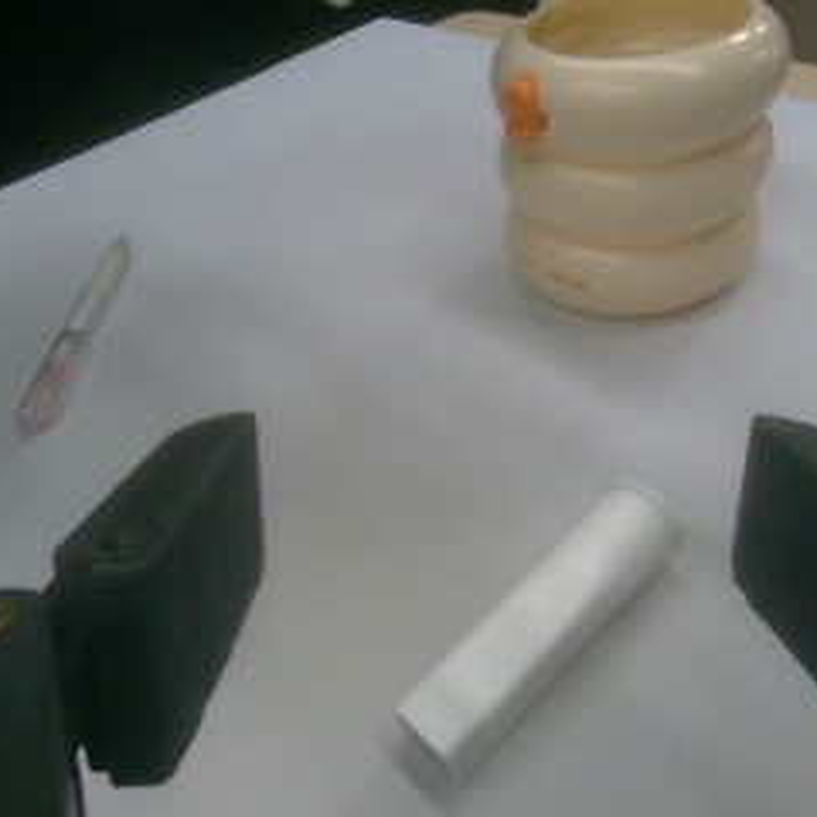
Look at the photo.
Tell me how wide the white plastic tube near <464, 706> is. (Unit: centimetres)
My estimate is 2.1 centimetres.
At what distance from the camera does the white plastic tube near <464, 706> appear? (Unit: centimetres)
Its depth is about 17.3 centimetres.
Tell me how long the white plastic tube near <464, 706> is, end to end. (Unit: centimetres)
8.7 centimetres or so.
